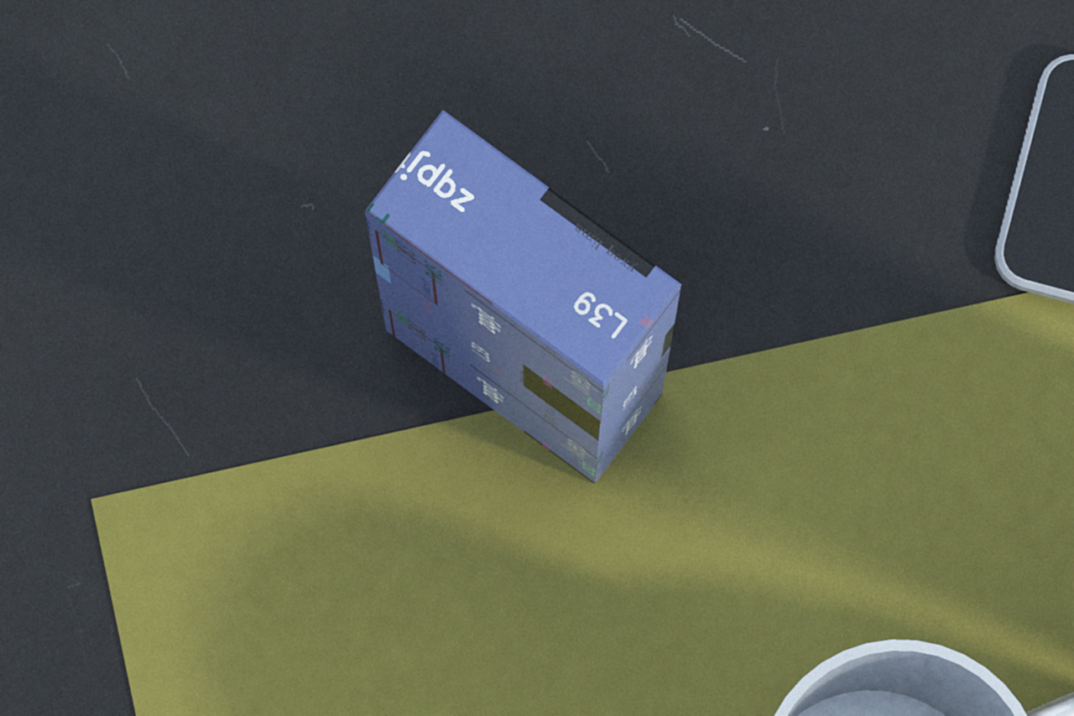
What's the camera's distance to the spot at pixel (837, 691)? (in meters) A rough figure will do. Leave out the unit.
1.3

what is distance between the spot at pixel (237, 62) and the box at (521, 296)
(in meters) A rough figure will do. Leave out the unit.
0.2

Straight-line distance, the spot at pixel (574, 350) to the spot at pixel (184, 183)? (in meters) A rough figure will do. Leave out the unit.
0.2

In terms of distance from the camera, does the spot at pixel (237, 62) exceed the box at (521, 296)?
Yes

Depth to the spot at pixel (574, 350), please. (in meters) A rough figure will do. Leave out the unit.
1.2

